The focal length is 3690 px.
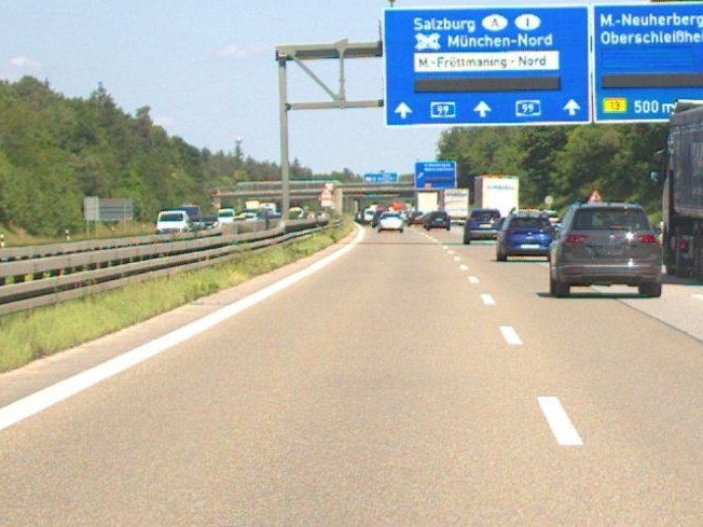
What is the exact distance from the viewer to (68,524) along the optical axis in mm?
17279

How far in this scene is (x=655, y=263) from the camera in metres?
61.0

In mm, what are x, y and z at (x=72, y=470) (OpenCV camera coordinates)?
(-1548, 1148, 20713)

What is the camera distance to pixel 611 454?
22100 millimetres

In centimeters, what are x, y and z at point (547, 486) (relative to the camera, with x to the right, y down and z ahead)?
(104, 118, 1966)

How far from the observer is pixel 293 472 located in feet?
68.0

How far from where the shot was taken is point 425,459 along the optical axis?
21821 mm

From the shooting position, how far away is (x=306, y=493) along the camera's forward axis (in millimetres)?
19152

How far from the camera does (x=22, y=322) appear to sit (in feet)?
116

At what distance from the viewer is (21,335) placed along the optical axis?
34277 mm

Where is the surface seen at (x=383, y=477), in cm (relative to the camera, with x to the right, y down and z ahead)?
(17, 116, 2003)

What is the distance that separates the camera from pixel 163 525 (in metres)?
17.3
